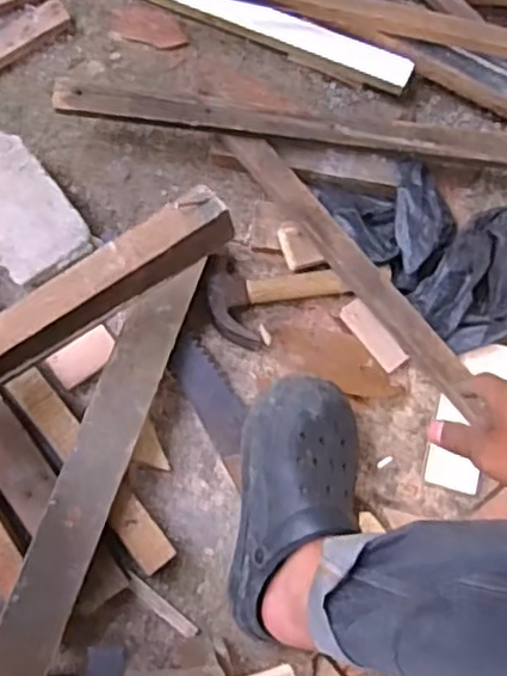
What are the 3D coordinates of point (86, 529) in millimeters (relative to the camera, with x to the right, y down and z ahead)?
(-163, 186, 684)

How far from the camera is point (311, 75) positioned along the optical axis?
939 mm

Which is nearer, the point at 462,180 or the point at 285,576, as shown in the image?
the point at 285,576

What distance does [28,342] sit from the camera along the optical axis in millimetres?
640

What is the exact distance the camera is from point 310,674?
79.8 centimetres

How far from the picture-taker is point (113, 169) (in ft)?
2.90

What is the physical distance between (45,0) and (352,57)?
1.307ft

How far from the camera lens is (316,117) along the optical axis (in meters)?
0.84

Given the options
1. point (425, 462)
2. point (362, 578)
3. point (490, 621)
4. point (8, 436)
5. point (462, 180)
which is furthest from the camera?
point (462, 180)

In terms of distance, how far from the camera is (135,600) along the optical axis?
785 millimetres

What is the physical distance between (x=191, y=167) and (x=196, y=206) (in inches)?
10.87

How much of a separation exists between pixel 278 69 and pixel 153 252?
1.356 feet

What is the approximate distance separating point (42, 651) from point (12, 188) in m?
0.48

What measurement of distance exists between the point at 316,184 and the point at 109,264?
1.124 feet

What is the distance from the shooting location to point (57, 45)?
35.70 inches

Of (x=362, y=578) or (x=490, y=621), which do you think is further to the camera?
(x=362, y=578)

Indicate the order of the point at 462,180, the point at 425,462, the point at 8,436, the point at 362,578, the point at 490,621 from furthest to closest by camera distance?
the point at 462,180
the point at 425,462
the point at 8,436
the point at 362,578
the point at 490,621

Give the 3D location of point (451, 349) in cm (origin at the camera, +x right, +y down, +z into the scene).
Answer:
(21.9, 1.3, 85.1)

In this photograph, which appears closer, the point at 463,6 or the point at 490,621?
the point at 490,621

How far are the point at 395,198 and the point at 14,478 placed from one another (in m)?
0.54

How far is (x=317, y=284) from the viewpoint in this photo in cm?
86.2

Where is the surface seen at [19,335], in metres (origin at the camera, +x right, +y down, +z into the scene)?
(-0.214, -0.003, 0.640)

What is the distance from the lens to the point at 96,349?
0.81m
